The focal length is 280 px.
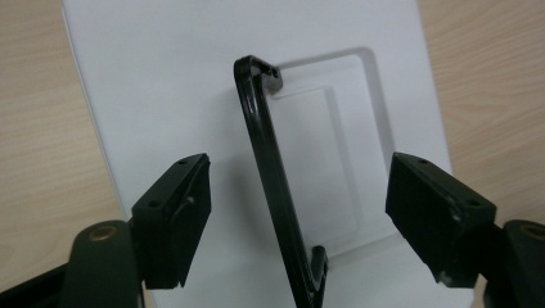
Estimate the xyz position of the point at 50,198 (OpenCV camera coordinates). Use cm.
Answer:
(-20.3, 4.0, 25.3)

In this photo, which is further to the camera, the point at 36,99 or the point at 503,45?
the point at 503,45

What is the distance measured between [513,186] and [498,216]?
0.134 ft

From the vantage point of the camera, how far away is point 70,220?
0.844ft

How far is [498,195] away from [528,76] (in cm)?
14.7

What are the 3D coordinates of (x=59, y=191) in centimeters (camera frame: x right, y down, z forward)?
(-19.5, 3.5, 25.4)

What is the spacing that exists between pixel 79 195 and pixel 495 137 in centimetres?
45.4

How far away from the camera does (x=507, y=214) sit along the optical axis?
0.341 meters

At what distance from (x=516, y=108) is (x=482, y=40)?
93mm

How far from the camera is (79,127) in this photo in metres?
0.252

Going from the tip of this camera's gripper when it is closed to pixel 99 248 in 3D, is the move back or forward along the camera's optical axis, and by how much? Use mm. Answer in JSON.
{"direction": "back", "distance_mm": 54}

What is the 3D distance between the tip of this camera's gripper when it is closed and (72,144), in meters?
0.238

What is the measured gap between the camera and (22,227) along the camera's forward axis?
0.251 metres

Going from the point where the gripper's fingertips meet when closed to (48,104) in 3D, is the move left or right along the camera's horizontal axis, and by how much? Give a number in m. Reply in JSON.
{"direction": "left", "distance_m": 0.210}

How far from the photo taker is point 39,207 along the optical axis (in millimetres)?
252

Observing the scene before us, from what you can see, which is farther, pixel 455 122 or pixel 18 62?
pixel 455 122

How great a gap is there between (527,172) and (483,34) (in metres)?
0.178

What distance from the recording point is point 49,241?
0.839ft

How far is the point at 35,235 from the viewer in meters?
0.253

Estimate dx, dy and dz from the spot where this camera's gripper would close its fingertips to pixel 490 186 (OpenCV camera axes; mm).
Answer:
(253, 32, 220)

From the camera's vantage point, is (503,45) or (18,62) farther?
(503,45)

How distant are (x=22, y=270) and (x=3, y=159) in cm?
10.2

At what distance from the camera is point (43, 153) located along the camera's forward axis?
0.817 feet

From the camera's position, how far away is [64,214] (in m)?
0.256

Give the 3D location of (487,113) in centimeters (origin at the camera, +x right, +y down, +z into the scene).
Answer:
(25.2, -4.8, 32.4)
